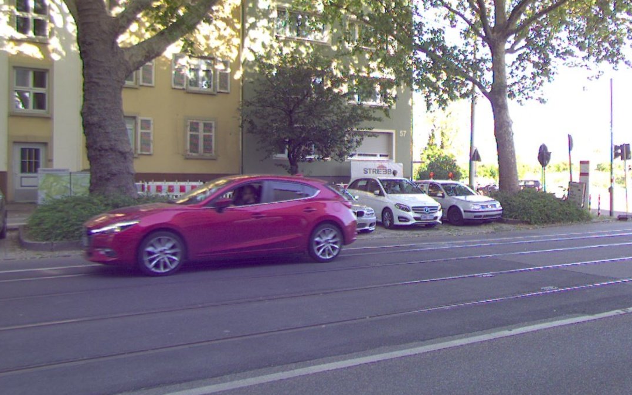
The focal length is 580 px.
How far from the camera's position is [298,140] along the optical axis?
84.4 feet

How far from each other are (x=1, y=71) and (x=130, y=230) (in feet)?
60.4

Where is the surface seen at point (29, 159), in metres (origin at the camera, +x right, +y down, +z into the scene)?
(-11.52, -1.51, 24.93)

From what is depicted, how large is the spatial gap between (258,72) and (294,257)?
1979cm

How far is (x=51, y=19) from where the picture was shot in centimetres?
2479

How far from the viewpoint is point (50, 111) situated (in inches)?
978

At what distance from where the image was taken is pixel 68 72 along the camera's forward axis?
25121 millimetres

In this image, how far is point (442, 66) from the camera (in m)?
21.7

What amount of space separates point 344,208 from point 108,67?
312 inches

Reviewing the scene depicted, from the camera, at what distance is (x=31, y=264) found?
958 centimetres

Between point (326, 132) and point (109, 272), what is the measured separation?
17.4 metres

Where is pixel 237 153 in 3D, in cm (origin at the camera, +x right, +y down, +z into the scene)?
(-374, -204, 2858)

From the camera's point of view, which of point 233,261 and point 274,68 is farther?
point 274,68

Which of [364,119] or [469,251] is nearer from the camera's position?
[469,251]

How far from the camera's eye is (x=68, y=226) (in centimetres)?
1327

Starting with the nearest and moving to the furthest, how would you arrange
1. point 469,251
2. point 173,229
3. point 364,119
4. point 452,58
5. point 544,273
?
point 544,273 → point 173,229 → point 469,251 → point 452,58 → point 364,119

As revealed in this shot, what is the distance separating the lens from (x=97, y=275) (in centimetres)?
843

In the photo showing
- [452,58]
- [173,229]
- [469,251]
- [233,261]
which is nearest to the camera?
[173,229]

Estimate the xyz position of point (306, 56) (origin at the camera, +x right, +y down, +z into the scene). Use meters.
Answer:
(-0.40, -6.44, 27.43)

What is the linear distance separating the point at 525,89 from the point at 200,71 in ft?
50.1

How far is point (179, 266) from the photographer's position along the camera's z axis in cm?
918

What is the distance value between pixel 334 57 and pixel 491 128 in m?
11.0

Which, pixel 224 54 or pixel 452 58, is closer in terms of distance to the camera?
pixel 452 58
